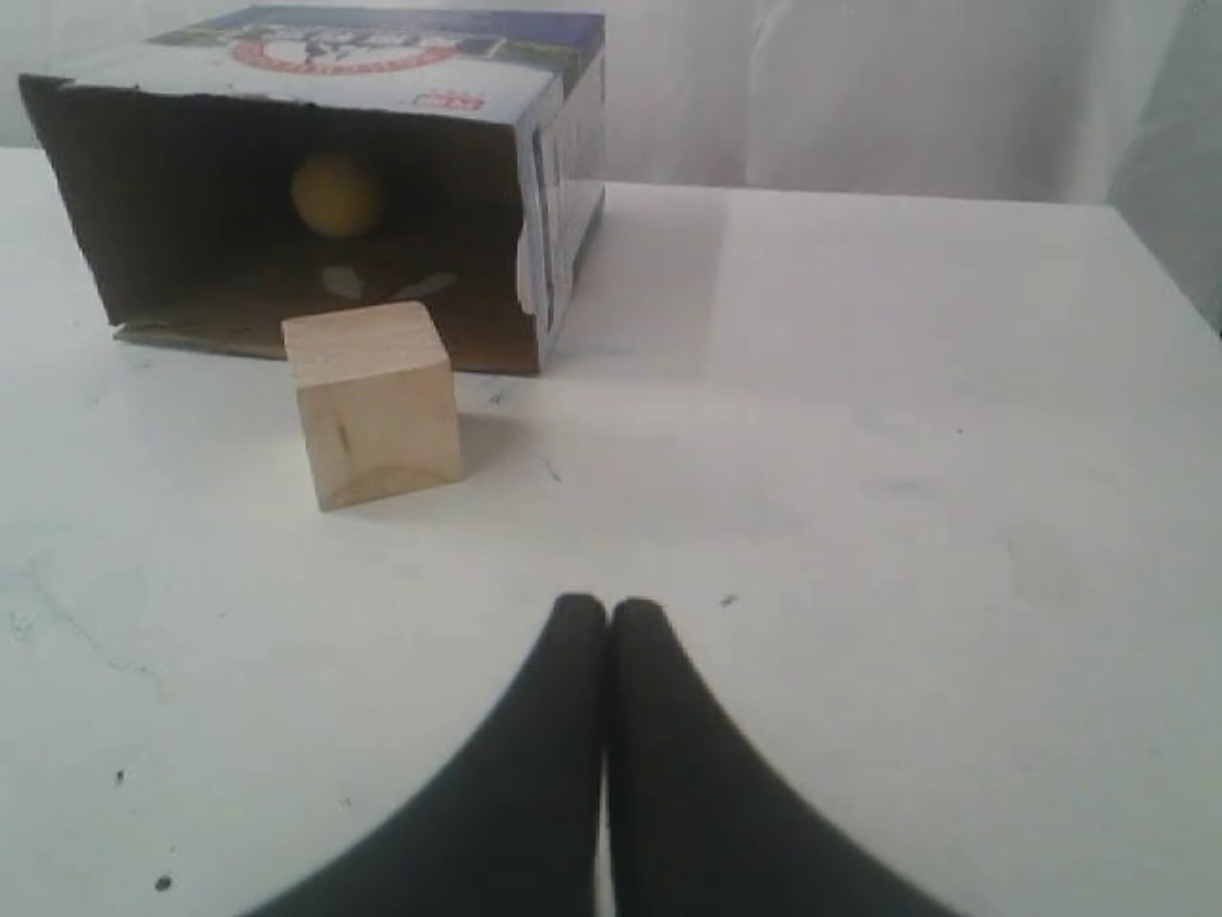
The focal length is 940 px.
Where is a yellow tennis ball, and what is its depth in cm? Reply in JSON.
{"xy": [337, 191], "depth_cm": 59.8}
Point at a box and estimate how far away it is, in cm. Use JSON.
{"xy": [176, 134], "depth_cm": 52.1}
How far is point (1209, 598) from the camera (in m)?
0.35
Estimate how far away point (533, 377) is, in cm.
47.8
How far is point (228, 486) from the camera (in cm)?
40.4
